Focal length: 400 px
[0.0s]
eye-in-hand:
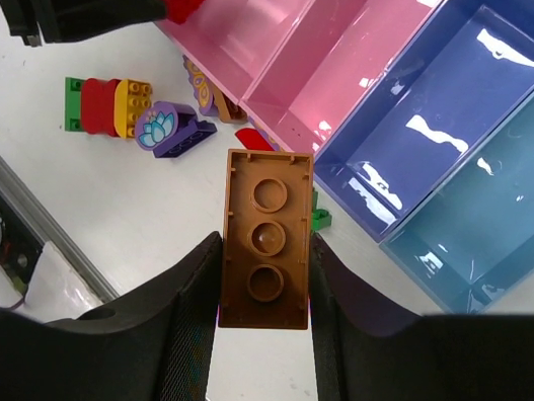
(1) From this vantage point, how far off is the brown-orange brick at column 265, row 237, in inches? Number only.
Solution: 5.6
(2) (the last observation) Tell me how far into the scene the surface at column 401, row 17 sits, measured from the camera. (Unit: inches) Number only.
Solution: 12.1
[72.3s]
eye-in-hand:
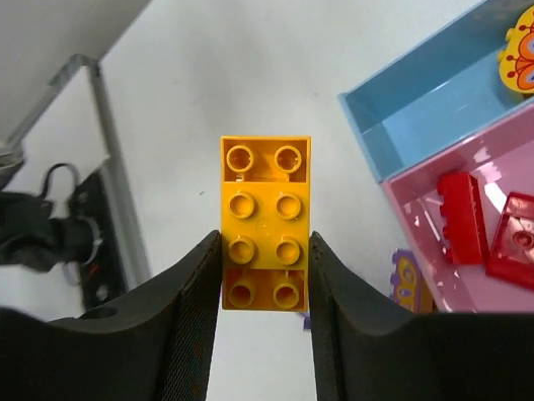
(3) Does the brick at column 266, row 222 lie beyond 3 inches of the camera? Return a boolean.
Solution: true
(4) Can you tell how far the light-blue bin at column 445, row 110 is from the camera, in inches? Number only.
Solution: 12.3
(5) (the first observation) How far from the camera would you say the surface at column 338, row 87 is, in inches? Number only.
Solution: 13.4
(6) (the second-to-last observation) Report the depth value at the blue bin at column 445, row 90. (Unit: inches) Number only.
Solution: 11.7
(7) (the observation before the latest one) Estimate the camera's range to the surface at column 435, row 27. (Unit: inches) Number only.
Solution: 9.8
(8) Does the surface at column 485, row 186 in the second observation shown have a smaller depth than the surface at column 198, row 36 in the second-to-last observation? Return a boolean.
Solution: true
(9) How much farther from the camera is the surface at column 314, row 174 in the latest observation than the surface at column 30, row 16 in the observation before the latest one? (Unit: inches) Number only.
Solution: 5.2
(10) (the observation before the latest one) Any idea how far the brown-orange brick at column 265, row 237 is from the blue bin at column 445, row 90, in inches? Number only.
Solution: 9.0
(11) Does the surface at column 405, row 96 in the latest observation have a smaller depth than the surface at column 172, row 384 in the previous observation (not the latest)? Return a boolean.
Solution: false
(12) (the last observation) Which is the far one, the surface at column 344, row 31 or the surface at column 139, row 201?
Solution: surface at column 139, row 201
